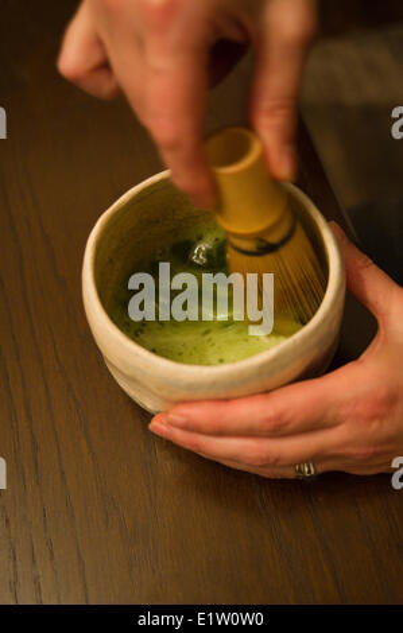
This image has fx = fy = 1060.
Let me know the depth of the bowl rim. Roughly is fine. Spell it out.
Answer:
forty-eight centimetres
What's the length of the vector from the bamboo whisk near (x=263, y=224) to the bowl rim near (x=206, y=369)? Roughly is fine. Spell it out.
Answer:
seven centimetres
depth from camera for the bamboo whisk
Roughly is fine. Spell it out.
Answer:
forty-eight centimetres
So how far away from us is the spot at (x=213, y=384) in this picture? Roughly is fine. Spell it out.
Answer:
forty-eight centimetres
